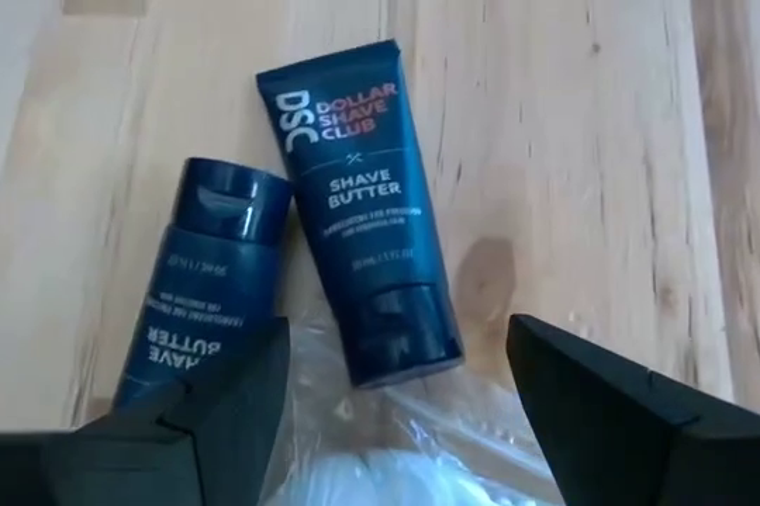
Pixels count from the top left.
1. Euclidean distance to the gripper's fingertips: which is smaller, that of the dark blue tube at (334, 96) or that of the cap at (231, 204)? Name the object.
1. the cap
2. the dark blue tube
1
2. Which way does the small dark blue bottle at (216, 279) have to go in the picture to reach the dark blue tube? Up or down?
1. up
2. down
1
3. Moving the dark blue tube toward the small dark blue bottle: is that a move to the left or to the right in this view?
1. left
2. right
1
